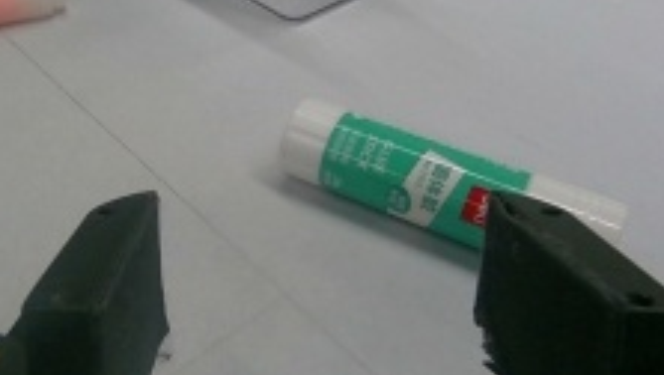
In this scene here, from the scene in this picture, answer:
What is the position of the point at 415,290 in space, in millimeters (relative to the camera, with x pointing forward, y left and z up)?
(184, -23, -29)

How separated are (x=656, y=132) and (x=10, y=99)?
237 millimetres

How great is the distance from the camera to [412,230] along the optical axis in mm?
201

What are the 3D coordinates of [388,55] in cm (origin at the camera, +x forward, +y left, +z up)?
(27.0, -2.2, 5.4)

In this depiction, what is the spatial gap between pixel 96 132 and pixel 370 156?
10.0 centimetres

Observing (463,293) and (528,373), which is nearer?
(528,373)

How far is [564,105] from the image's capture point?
254 millimetres

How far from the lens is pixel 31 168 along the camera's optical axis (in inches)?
8.12

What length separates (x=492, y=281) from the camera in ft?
0.33

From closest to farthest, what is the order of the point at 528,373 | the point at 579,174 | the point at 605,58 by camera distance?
the point at 528,373 → the point at 579,174 → the point at 605,58

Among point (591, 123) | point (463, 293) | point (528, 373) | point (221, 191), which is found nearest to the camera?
point (528, 373)

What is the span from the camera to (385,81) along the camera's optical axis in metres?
0.26

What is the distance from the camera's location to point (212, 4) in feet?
0.96

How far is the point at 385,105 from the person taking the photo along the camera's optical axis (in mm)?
246

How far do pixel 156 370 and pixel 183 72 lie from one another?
0.430ft

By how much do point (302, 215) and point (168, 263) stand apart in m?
0.04

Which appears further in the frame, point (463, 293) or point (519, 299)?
point (463, 293)

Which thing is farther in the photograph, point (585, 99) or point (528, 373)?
point (585, 99)

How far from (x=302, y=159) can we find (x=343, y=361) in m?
0.06

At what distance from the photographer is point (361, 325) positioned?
17.4 cm

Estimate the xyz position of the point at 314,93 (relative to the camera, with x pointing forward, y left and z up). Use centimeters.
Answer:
(24.8, 0.7, 3.6)

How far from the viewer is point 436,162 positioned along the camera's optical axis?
0.19 meters

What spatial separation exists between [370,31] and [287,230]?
122 mm
